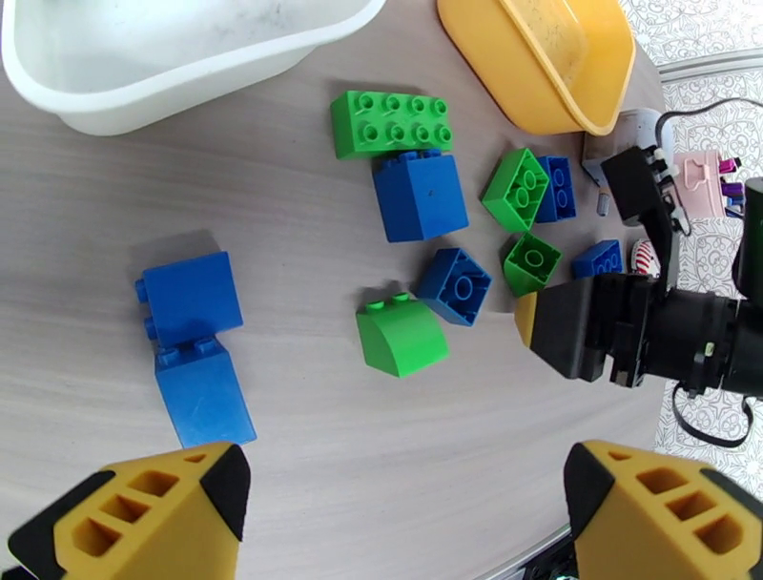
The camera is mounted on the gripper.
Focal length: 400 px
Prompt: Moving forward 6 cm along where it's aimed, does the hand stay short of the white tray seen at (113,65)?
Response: Yep

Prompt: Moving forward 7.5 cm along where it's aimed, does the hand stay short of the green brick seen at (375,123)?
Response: Yep

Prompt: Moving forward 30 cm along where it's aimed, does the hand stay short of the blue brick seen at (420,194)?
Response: Nope

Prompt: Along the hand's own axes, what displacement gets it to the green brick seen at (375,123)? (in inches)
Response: Left: 0.4 in / up: 2.6 in / forward: 5.8 in

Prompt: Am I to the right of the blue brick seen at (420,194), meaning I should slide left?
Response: Nope

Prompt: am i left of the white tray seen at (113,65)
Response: Nope

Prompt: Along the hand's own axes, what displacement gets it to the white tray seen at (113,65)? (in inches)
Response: Left: 5.2 in / up: 4.5 in / forward: 3.9 in

